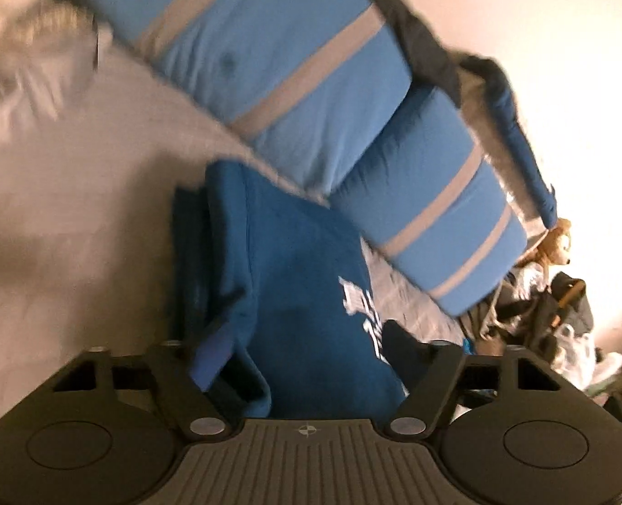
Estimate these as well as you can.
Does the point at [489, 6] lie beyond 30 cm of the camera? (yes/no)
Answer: Yes
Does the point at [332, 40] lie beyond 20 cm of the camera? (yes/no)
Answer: Yes
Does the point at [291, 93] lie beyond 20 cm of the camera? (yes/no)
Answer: Yes
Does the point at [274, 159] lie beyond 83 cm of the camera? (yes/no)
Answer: No
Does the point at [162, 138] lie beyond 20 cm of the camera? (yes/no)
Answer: Yes
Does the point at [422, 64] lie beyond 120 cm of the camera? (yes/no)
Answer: No
